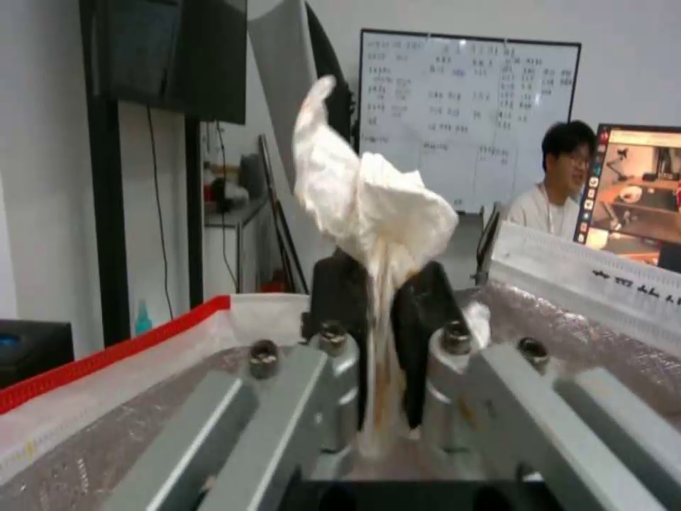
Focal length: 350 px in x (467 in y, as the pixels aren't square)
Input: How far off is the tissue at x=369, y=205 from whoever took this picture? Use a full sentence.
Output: Looking through the camera, the tissue at x=369, y=205 is about 11.2 cm away.
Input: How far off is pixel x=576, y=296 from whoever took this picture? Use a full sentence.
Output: Looking through the camera, pixel x=576, y=296 is about 22.5 cm away.
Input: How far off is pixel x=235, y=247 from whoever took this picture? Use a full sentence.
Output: Looking through the camera, pixel x=235, y=247 is about 175.0 cm away.
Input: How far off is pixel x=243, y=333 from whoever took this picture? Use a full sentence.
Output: Looking through the camera, pixel x=243, y=333 is about 22.8 cm away.
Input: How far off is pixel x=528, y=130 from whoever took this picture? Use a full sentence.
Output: Looking through the camera, pixel x=528, y=130 is about 264.7 cm away.
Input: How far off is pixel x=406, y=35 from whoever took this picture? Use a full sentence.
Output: Looking through the camera, pixel x=406, y=35 is about 245.9 cm away.
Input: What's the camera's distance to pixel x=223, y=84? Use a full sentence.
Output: Along the camera's viewing axis, pixel x=223, y=84 is 110.6 cm out.
